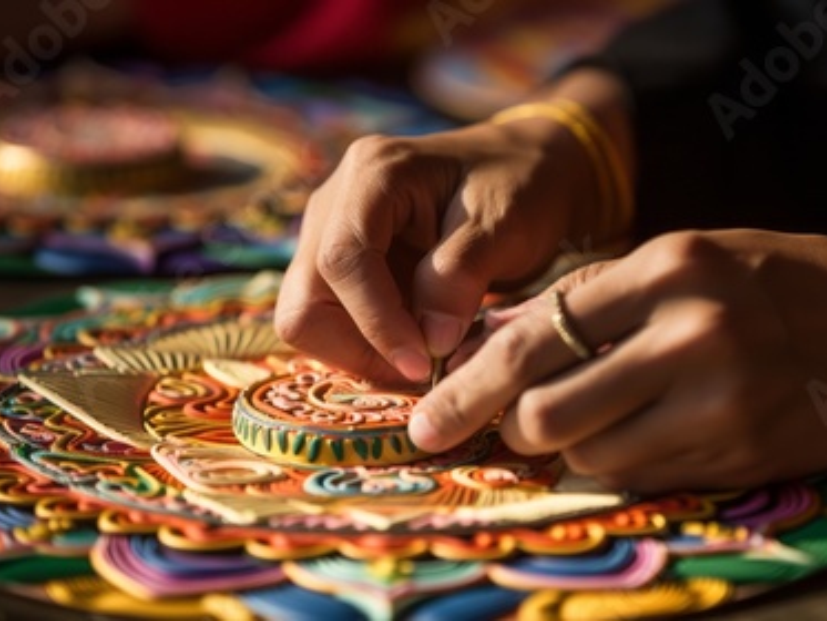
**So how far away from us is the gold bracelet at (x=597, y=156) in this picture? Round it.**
84 cm

